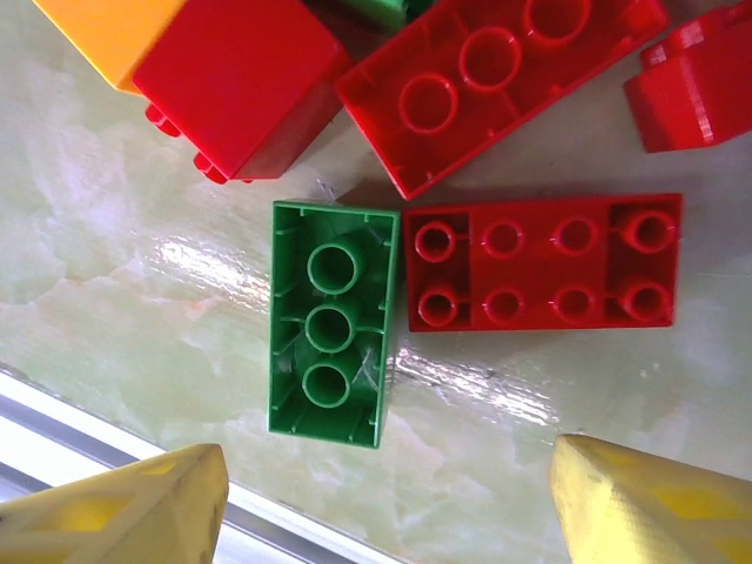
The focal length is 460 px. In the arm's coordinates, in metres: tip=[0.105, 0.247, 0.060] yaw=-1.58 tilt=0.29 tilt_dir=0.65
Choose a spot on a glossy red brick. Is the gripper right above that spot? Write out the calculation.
Glossy red brick: at (690, 96)
Where the gripper would land: (415, 369)
Error right in the image ≈ 0.058 m
Error up in the image ≈ 0.071 m
Image right, in the arm's axes = (cos(yaw), sin(yaw)) = (cos(-1.58), sin(-1.58)) = (-0.009, -1.000)
Image up, in the arm's axes = (-sin(yaw), cos(yaw)) = (1.000, -0.009)
Move = error right * image right + error up * image up = 0.058 * (-0.009, -1.000) + 0.071 * (1.000, -0.009) = (0.070, -0.059) m
Goal = tip + move = (0.105, 0.247) + (0.070, -0.059) = (0.175, 0.188) m
Length of the move = sqrt(0.070^2 + (-0.059)^2) = 0.092 m
Lined up (within 0.02 m)? 0.092 >= 0.02, so no
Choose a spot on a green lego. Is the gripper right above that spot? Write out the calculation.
Green lego: at (335, 253)
Where the gripper would land: (415, 369)
Error right in the image ≈ -0.019 m
Error up in the image ≈ 0.038 m
Image right, in the arm's axes = (cos(yaw), sin(yaw)) = (cos(-1.58), sin(-1.58)) = (-0.009, -1.000)
Image up, in the arm's axes = (-sin(yaw), cos(yaw)) = (1.000, -0.009)
Move = error right * image right + error up * image up = -0.019 * (-0.009, -1.000) + 0.038 * (1.000, -0.009) = (0.038, 0.019) m
Goal = tip + move = (0.105, 0.247) + (0.038, 0.019) = (0.143, 0.266) m
Length of the move = sqrt(0.038^2 + 0.019^2) = 0.042 m
Lined up (within 0.02 m)? 0.042 >= 0.02, so no
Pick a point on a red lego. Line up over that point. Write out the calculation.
Red lego: at (578, 263)
Where the gripper would land: (415, 369)
Error right in the image ≈ 0.042 m
Error up in the image ≈ 0.036 m
Image right, in the arm's axes = (cos(yaw), sin(yaw)) = (cos(-1.58), sin(-1.58)) = (-0.009, -1.000)
Image up, in the arm's axes = (-sin(yaw), cos(yaw)) = (1.000, -0.009)
Move = error right * image right + error up * image up = 0.042 * (-0.009, -1.000) + 0.036 * (1.000, -0.009) = (0.036, -0.042) m
Goal = tip + move = (0.105, 0.247) + (0.036, -0.042) = (0.141, 0.205) m
Length of the move = sqrt(0.036^2 + (-0.042)^2) = 0.055 m
Already lined up (within 0.02 m)? 0.055 >= 0.02, so no
